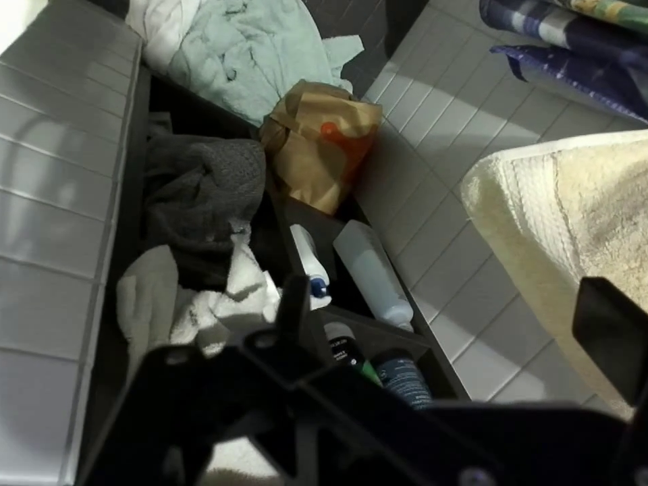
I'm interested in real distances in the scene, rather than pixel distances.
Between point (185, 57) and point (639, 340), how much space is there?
2.993 feet

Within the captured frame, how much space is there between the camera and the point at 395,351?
0.61 metres

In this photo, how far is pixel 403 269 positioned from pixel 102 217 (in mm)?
488

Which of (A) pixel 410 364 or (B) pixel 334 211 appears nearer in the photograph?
(A) pixel 410 364

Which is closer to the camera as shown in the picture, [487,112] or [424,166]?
[487,112]

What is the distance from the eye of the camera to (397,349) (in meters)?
0.61

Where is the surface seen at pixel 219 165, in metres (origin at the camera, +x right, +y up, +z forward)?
(-0.132, 0.099, 0.640)

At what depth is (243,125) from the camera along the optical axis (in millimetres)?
929

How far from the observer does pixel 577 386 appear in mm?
496

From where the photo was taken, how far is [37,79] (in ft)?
1.75

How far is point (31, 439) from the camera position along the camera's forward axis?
242mm

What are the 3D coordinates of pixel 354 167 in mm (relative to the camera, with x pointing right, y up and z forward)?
(52, 130, 849)

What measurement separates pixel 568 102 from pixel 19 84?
0.62 m

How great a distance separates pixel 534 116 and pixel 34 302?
622 millimetres

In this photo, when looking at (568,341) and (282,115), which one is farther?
(282,115)

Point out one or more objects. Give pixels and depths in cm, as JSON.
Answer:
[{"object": "pale bottle", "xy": [374, 274], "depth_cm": 72.8}, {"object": "paper bag", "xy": [319, 148], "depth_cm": 83.7}]

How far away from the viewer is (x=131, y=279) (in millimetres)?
382

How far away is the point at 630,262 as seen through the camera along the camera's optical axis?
0.856ft
